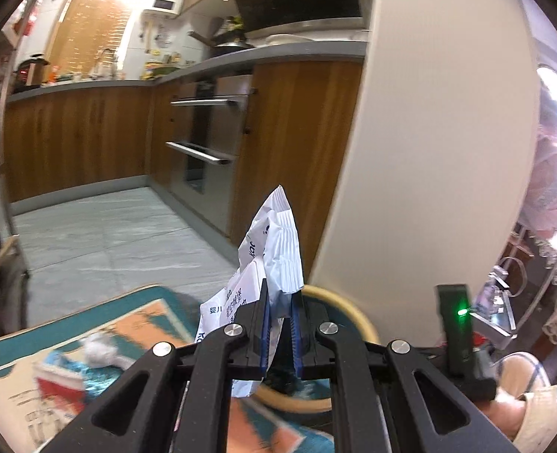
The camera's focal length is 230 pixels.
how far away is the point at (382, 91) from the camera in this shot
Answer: 11.6in
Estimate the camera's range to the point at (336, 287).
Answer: 17.2in
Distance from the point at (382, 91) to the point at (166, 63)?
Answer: 75.5in
